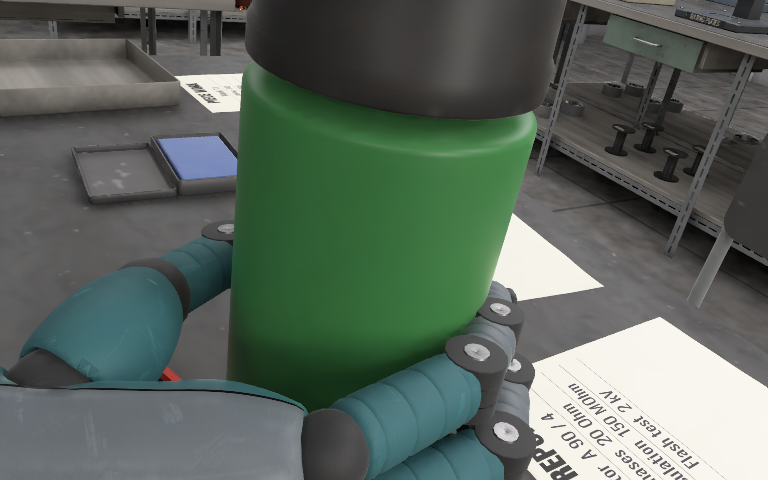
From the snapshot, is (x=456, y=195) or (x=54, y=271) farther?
(x=54, y=271)

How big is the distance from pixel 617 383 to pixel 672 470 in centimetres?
7.1

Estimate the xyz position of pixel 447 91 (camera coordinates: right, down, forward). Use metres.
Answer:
(0.013, -0.030, 0.127)

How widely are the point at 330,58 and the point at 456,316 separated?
74 mm

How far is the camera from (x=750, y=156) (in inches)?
118.99

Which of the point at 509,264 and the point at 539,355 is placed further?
the point at 509,264

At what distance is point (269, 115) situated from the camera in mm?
141

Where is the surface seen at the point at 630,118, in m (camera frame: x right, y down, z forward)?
(1.279, -0.630, 3.316)

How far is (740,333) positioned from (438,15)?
2.22 meters

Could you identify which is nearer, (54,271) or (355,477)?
(355,477)

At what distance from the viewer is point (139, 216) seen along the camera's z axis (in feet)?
1.72

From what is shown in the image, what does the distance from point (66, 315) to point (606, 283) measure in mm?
478

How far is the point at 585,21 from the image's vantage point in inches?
112.85

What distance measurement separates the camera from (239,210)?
0.540ft

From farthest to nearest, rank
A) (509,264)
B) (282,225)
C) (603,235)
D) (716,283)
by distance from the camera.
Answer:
(603,235)
(716,283)
(509,264)
(282,225)

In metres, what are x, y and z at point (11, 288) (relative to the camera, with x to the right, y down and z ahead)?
(-0.245, 0.032, 0.420)

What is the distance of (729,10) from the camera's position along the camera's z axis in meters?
2.85

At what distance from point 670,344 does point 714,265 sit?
2.143ft

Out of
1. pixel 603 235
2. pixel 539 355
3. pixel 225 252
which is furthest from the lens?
pixel 603 235

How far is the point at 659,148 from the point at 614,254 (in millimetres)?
2599

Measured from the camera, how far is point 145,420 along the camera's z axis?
0.384 ft

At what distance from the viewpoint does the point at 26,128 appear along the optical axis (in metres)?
0.65

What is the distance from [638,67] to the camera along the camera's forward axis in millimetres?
5595
